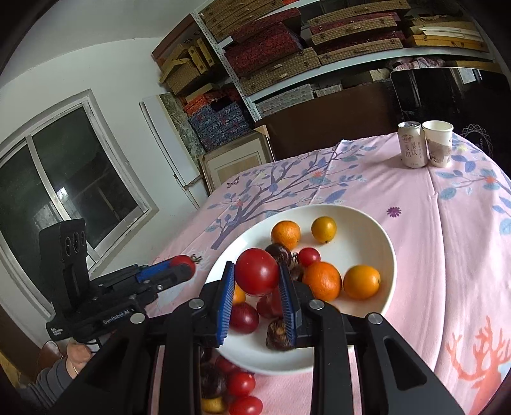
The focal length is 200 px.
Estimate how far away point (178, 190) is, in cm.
148.0
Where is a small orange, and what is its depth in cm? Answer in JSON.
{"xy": [322, 277], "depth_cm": 18.6}
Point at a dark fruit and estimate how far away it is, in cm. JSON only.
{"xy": [243, 321], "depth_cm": 19.5}
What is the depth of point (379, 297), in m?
0.153
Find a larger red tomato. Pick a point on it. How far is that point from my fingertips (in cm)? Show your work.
Where the fingertips would meet: at (258, 272), depth ≈ 12.9 cm
Larger red tomato: at (256, 270), depth ≈ 11.3 cm
Forward = object depth - fingertip depth = 11.3 - 12.9 = -1.6 cm
Right of the fingertips ≈ -0.2 cm
Down from the fingertips ≈ -0.6 cm
Total distance = √(forward² + right² + down²) = √((-1.6)² + (-0.2)² + (-0.6)²) = 1.7 cm
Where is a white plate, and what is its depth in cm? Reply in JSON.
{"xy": [361, 241], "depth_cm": 23.3}
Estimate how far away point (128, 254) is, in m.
1.092
